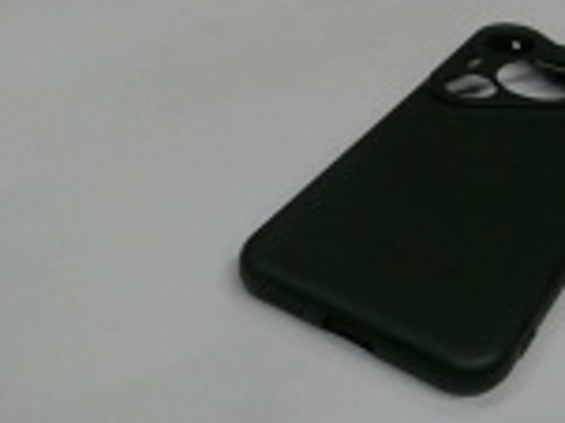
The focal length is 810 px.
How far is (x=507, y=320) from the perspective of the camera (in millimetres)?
198

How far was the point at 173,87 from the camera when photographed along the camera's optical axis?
0.303 m

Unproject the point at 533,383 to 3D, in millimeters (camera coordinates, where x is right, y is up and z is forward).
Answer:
(59, -41, 195)

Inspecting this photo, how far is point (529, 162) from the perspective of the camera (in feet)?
0.809

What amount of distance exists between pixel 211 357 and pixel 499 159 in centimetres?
10.8

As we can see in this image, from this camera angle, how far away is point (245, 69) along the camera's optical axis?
0.314 m

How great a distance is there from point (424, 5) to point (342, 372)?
20.6 centimetres

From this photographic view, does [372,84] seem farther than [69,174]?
Yes

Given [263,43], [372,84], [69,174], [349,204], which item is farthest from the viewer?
[263,43]

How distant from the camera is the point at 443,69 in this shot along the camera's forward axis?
0.948 feet

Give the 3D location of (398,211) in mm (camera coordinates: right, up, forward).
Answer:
(32, 0, 229)

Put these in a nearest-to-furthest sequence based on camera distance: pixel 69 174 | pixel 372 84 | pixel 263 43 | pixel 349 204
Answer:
pixel 349 204 → pixel 69 174 → pixel 372 84 → pixel 263 43

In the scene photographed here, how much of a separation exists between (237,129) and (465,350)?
0.124 meters

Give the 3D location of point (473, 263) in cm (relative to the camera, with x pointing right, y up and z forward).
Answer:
(4.9, -1.4, 21.3)

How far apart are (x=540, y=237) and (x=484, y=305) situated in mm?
32

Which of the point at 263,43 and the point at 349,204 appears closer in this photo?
the point at 349,204

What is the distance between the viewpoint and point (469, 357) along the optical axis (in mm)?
190

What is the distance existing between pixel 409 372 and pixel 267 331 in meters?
0.037

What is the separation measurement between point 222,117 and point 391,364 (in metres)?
0.122

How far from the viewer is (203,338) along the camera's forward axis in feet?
0.680

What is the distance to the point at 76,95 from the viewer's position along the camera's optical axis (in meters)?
0.301

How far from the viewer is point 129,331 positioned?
209 mm
